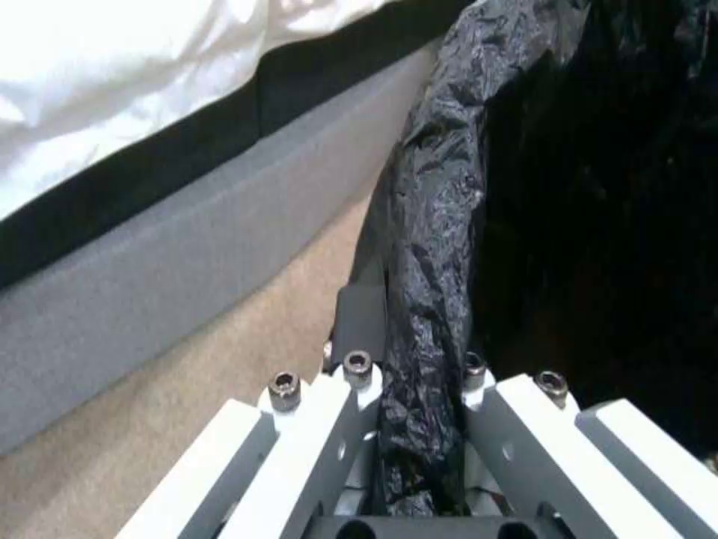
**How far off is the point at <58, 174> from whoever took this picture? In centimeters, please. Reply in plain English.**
Measured from the camera, the point at <58, 174> is 28.5 centimeters away.

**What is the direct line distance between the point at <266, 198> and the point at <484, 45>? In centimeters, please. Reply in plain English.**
Straight-line distance, the point at <266, 198> to the point at <484, 45>: 45.7 centimeters.

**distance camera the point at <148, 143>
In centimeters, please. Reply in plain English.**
From the lens, the point at <148, 143> is about 37.8 centimeters away.

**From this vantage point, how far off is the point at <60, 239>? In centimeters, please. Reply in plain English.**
The estimated depth of the point at <60, 239> from the camera is 35.6 centimeters.

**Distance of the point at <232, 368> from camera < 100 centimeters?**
yes

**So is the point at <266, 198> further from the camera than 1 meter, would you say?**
no

